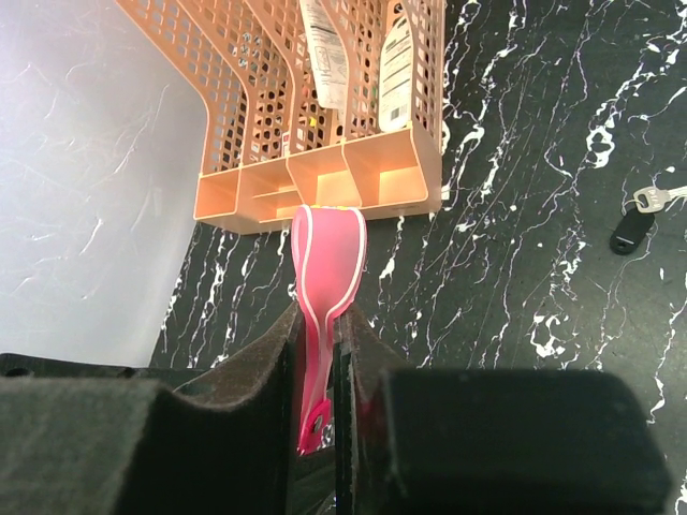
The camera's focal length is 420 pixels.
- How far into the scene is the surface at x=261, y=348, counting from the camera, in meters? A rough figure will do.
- 0.10 meters
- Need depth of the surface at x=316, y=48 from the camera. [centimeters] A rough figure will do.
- 53 centimeters
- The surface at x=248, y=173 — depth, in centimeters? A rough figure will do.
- 55 centimeters
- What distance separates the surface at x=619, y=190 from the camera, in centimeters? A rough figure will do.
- 39 centimeters
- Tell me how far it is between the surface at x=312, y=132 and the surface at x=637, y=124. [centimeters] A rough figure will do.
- 36 centimeters
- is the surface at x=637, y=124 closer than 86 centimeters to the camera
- yes
